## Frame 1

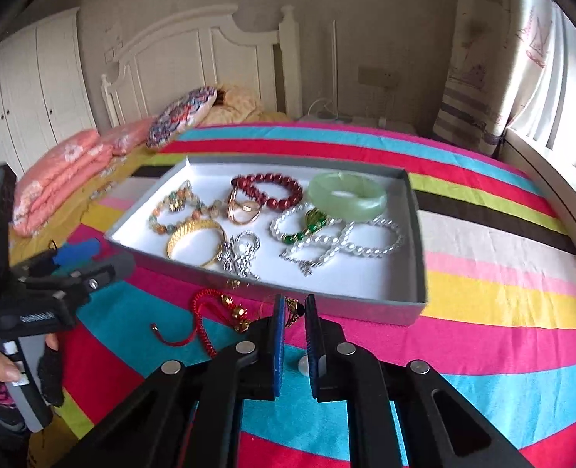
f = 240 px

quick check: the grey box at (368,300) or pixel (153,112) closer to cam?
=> grey box at (368,300)
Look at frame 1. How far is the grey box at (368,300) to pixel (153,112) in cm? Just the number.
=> 169.2
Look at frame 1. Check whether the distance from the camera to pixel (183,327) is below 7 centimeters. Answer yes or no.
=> No
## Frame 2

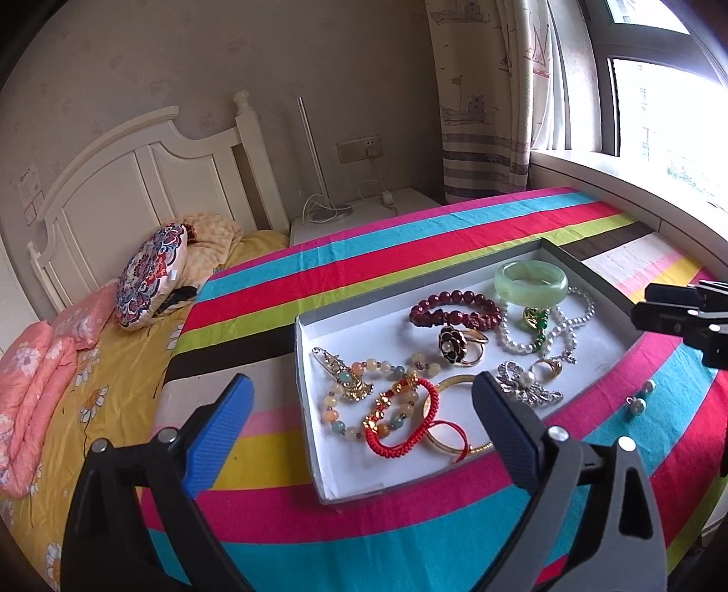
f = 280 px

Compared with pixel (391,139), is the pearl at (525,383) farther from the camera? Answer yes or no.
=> No
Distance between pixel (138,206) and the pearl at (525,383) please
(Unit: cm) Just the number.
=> 130.6
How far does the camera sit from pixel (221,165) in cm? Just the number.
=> 85.9
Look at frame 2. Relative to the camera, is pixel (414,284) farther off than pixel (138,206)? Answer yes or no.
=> No
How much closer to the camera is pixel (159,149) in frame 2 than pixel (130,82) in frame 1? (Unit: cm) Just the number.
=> 36.3
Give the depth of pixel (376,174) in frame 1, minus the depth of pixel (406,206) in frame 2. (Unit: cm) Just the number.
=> -66.4
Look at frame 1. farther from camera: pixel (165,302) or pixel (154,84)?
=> pixel (154,84)
